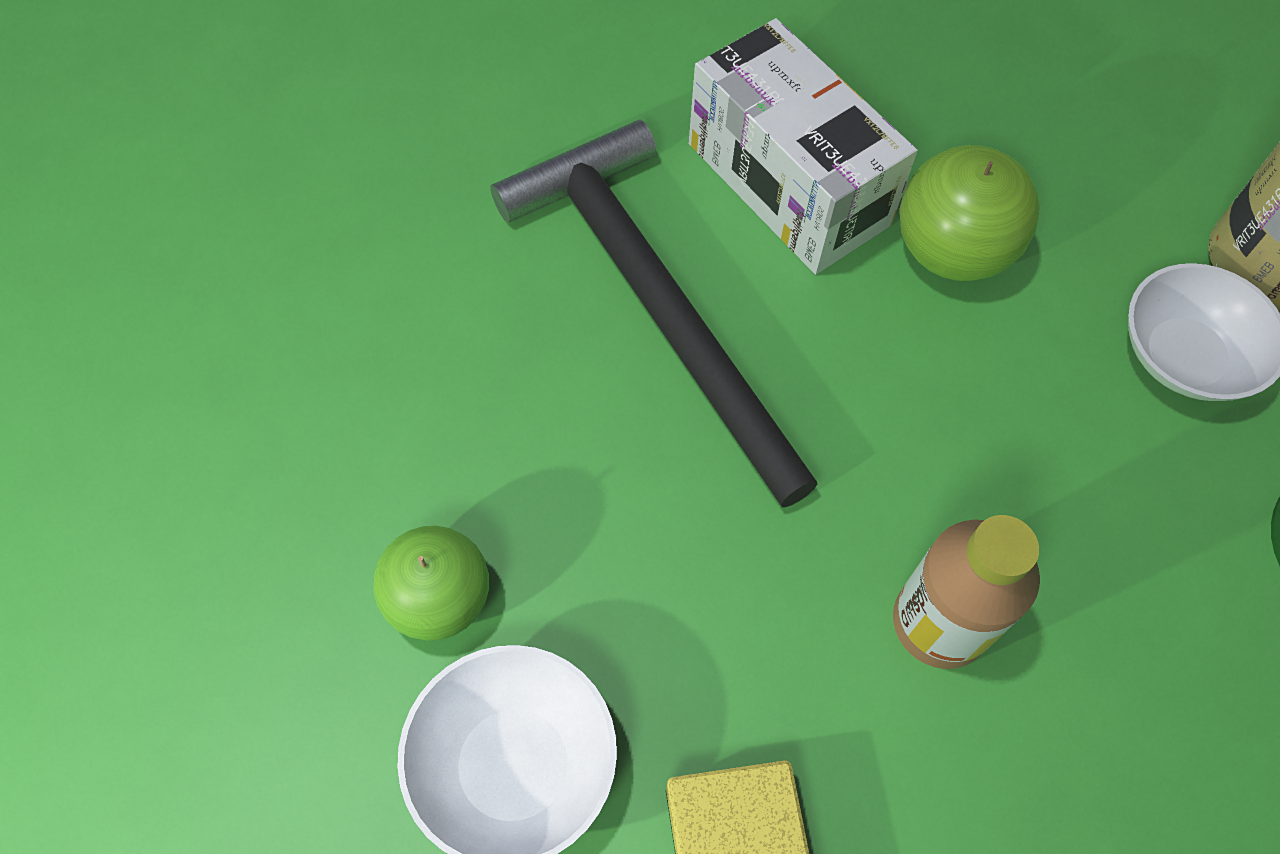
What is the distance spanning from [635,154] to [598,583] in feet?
0.954

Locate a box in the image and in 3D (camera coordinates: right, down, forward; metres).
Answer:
[798,144], at (0.095, -0.169, 0.686)

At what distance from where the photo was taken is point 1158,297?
71.5cm

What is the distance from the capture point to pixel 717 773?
571 millimetres

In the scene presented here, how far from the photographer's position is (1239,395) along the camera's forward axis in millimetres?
667

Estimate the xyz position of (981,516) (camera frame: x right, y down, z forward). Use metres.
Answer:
(0.198, 0.052, 0.664)

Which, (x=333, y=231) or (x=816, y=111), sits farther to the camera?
(x=333, y=231)

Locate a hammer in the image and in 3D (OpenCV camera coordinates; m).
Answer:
(658, 291), at (0.011, -0.083, 0.700)

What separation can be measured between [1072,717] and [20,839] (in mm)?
548

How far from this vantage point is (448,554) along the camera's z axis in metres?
0.592

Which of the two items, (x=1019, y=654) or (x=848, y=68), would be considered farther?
(x=848, y=68)

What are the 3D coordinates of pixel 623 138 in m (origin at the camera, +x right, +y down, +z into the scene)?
(-0.011, -0.189, 0.751)

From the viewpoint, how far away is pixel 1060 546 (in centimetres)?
65.6

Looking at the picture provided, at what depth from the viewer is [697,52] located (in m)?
0.820

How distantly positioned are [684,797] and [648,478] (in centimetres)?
18.7

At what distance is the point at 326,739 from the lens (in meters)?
0.602

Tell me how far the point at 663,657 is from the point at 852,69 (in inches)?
17.63

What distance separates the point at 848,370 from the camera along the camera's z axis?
0.706 metres

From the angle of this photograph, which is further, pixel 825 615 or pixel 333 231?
pixel 333 231
